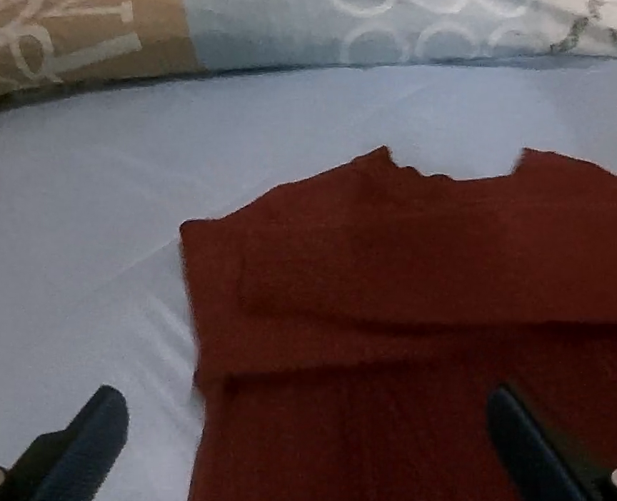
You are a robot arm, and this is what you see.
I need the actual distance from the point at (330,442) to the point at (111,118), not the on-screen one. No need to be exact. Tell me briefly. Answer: 493mm
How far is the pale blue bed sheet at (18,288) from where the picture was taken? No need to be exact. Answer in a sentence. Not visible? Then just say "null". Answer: It's about 315mm away.
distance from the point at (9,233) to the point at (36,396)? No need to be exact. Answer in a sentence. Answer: My estimate is 207mm.
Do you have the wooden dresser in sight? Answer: No.
